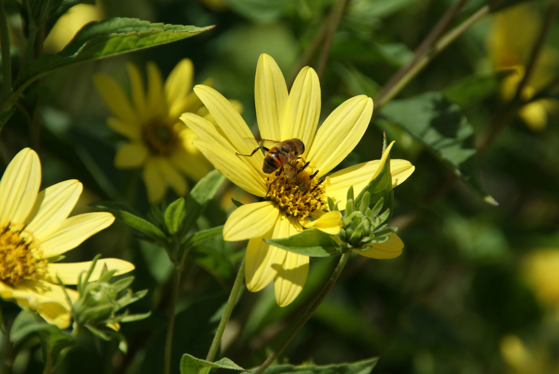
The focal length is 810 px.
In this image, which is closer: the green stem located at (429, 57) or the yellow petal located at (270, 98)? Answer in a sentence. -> Comparing the green stem located at (429, 57) with the yellow petal located at (270, 98), the nearer to the camera is the yellow petal.
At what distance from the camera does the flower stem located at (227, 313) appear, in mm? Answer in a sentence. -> Relative to the camera, the flower stem located at (227, 313) sits at a depth of 195 millimetres.
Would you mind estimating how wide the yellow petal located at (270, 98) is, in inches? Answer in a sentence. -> The real-world width of the yellow petal located at (270, 98) is close to 0.4 inches.
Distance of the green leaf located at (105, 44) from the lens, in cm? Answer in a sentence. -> The range from the camera to the green leaf located at (105, 44) is 20.4 centimetres.
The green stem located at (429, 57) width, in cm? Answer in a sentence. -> Measured across, the green stem located at (429, 57) comes to 0.3 centimetres.
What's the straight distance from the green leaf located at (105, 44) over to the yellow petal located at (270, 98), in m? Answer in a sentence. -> The direct distance between the green leaf located at (105, 44) and the yellow petal located at (270, 98) works out to 0.047 metres.
